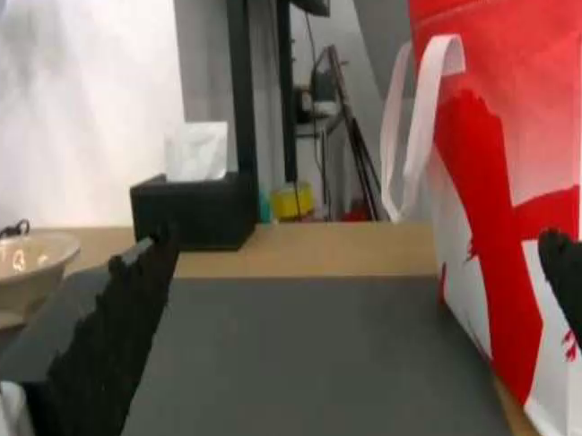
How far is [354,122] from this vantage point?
275.8 cm

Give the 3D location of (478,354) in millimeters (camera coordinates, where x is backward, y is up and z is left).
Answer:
(-443, -109, -199)

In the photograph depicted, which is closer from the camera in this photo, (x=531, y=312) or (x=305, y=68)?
(x=531, y=312)

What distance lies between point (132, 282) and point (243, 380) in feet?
1.19

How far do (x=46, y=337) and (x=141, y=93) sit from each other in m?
0.95

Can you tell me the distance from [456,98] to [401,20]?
60.88 inches

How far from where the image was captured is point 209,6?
1069mm

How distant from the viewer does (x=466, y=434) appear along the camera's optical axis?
347 mm

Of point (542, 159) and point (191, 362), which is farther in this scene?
point (191, 362)

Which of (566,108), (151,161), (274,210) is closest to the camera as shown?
(566,108)

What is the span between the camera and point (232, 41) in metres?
1.02

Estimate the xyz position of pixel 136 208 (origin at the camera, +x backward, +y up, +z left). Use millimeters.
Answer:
(-820, 12, 280)

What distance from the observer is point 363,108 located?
9.609 feet

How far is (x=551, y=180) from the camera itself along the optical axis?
0.29 m

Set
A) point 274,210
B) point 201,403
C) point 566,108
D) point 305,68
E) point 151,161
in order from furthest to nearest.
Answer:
point 305,68, point 274,210, point 151,161, point 201,403, point 566,108

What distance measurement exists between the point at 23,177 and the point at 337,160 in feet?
6.01

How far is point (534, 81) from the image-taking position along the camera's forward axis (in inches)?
11.71

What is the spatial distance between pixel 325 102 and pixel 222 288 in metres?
1.99

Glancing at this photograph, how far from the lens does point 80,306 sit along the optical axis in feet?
0.29

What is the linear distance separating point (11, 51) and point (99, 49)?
0.21 meters

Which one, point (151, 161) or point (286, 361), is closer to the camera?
point (286, 361)

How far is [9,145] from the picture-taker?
1.05m

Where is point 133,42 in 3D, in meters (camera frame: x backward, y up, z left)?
(-0.949, 0.275, 0.328)
